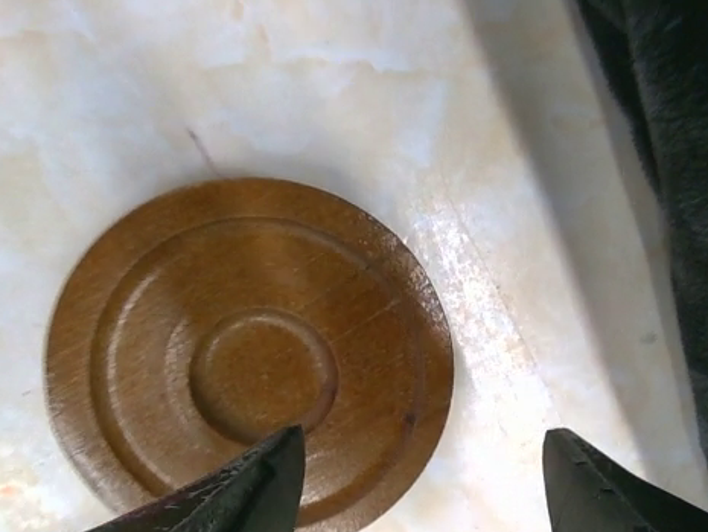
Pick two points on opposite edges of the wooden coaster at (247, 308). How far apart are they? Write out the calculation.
Physical size ≈ 10.7 cm
Opposite edges: (55, 311), (448, 404)
Size in pixels = √((448 − 55)² + (404 − 311)²) = 404 px
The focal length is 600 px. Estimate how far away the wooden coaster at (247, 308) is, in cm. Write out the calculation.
Depth = focal length × physical size ÷ size in pixels = 600 × 10.7 ÷ 404 = 15.9 cm
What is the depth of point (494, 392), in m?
0.191
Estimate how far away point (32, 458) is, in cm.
16.7
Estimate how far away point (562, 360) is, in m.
0.194
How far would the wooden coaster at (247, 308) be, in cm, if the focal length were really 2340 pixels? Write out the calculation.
Depth = focal length × physical size ÷ size in pixels = 2340 × 10.7 ÷ 404 = 62.0 cm
